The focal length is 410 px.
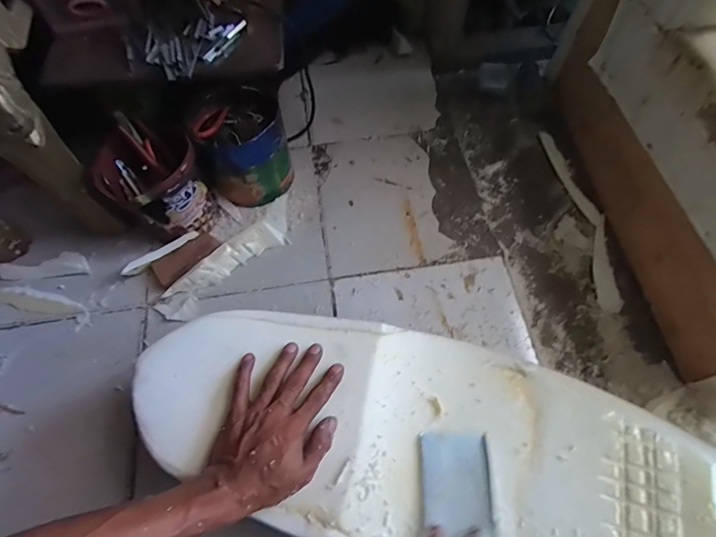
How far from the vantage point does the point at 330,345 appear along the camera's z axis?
1.655 feet

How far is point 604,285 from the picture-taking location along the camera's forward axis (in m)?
0.68

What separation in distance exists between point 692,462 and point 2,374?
886 millimetres

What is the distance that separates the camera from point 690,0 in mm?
545

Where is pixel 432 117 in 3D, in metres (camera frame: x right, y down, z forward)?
(0.151, -0.308, 0.843)

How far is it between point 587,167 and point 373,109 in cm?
42.7

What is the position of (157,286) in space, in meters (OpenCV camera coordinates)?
(-0.327, 0.030, 0.675)

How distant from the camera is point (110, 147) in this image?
0.63 meters

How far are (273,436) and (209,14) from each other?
0.58 metres

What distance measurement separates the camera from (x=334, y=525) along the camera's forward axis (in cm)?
42.2

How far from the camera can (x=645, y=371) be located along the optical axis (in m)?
0.61

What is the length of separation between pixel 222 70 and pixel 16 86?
24.5cm

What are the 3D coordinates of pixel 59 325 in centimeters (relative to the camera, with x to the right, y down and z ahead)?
(-46.6, 8.9, 64.5)

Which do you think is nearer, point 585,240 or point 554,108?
point 585,240

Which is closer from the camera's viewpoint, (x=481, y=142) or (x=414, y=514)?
(x=414, y=514)

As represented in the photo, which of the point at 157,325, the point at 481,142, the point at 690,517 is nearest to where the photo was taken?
the point at 690,517

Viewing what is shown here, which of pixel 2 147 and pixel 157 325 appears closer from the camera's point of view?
pixel 2 147

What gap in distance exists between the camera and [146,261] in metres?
0.68

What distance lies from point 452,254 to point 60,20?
0.67 meters

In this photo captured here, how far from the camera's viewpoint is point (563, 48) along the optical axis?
81.5 cm

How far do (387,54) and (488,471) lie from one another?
844 mm

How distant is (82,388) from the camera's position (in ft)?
1.98

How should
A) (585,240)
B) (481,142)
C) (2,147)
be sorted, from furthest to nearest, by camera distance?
(481,142), (585,240), (2,147)
